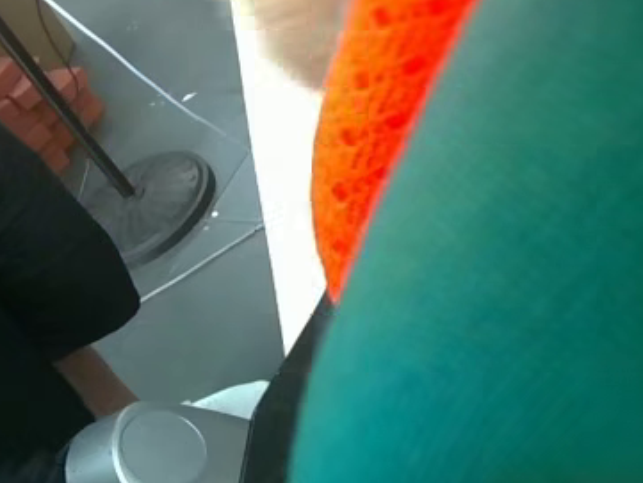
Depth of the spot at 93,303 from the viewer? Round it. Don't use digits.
Eighty-three centimetres
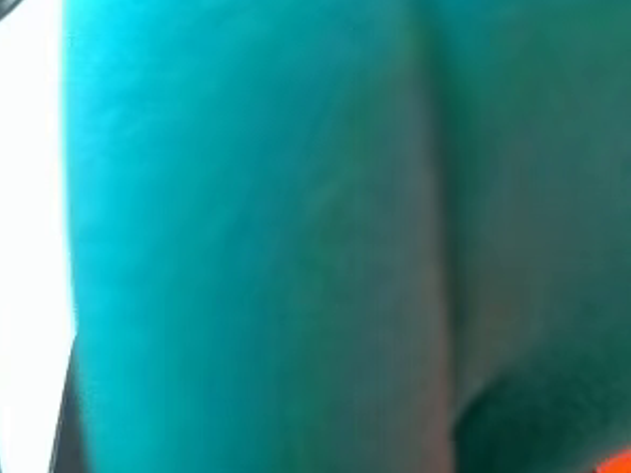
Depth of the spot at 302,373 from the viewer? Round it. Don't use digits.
Six centimetres
